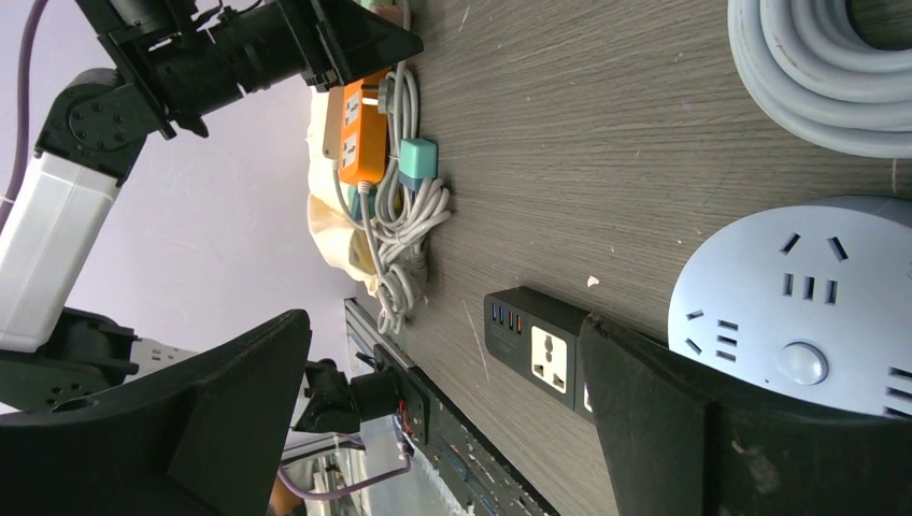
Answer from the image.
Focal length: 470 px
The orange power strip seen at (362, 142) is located 38.1 cm from the end effector's fingertips.
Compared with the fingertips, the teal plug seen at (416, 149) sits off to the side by 2.8 cm left.
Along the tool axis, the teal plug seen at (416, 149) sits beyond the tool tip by 28.9 cm.
